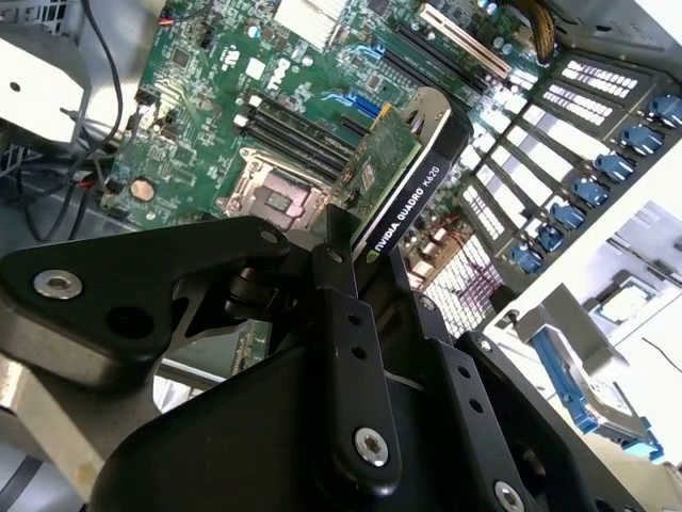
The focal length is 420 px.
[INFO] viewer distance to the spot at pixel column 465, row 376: 9.1 centimetres.
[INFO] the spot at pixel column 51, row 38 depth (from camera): 27.8 centimetres.
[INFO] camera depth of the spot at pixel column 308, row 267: 11.1 centimetres.
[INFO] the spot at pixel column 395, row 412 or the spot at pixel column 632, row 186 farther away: The spot at pixel column 632, row 186.
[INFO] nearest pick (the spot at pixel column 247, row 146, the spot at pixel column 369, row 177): The spot at pixel column 369, row 177.
